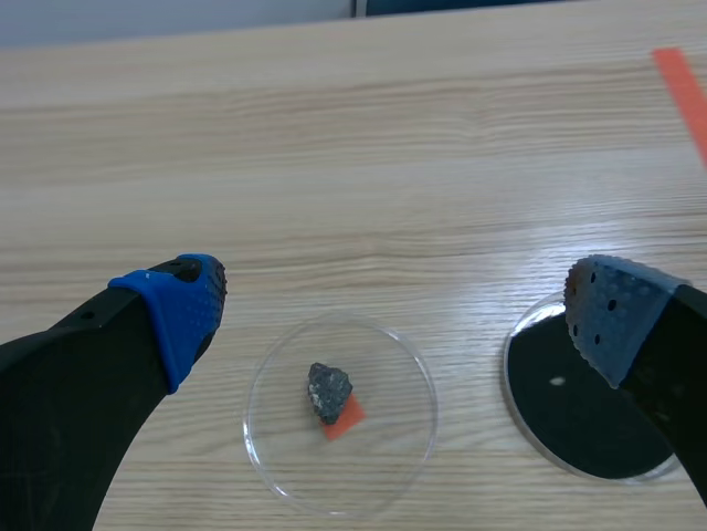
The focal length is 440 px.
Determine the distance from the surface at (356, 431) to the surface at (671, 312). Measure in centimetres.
Somewhere around 15.6 centimetres.
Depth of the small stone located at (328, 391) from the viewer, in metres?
Somewhere near 0.198 metres.
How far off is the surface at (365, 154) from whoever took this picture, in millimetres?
Roughly 285 millimetres from the viewpoint.
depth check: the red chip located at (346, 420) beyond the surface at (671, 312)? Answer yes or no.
Yes.
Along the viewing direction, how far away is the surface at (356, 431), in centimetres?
The surface at (356, 431) sits about 20.7 centimetres away.
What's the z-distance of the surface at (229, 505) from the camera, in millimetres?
Roughly 197 millimetres from the viewpoint.
